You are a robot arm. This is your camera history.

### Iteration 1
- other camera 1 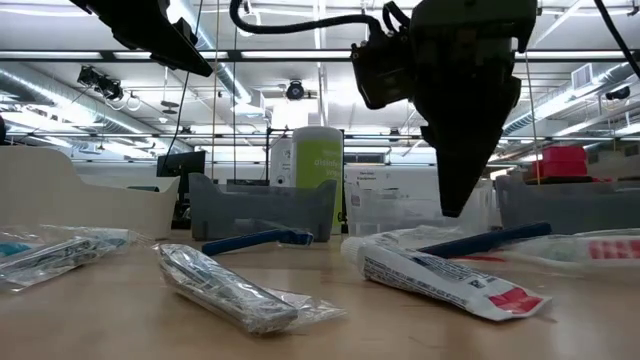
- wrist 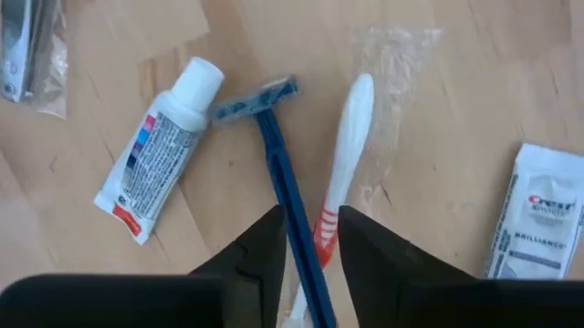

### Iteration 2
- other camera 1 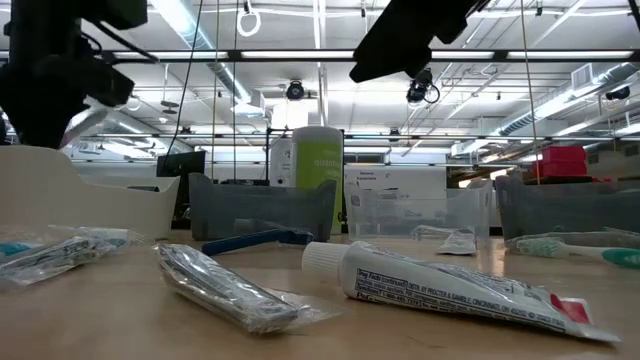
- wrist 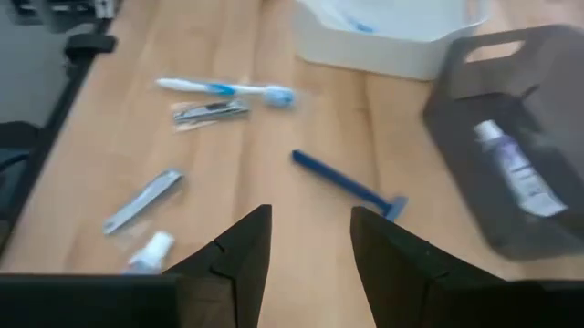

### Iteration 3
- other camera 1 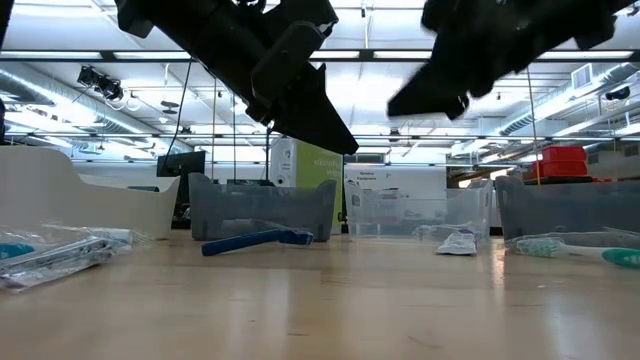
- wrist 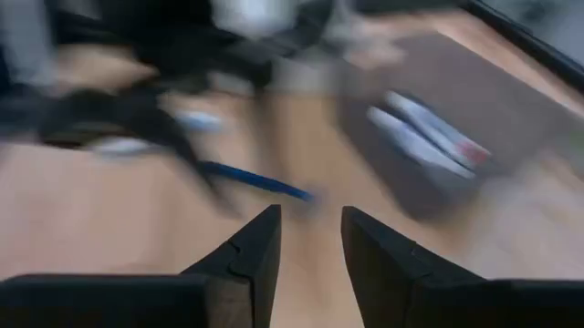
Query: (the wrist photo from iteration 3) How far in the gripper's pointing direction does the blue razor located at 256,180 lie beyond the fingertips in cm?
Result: 17.0 cm
